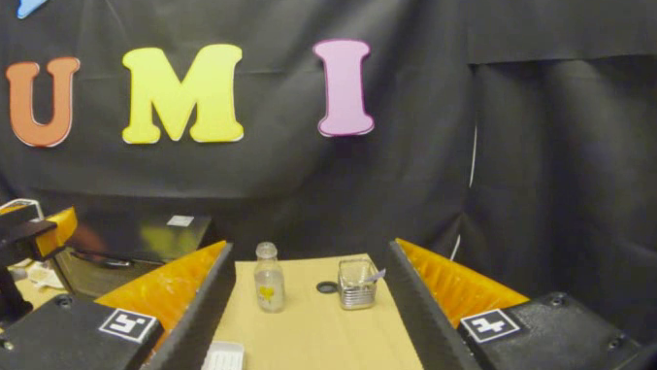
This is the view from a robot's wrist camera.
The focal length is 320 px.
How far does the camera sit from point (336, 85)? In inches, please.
Point (336, 85) lies at roughly 32.4 in from the camera.
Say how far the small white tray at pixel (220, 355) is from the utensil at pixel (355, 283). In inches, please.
As the crow flies, the small white tray at pixel (220, 355) to the utensil at pixel (355, 283) is 12.9 in.
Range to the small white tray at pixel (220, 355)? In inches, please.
The estimated depth of the small white tray at pixel (220, 355) from the camera is 18.5 in.
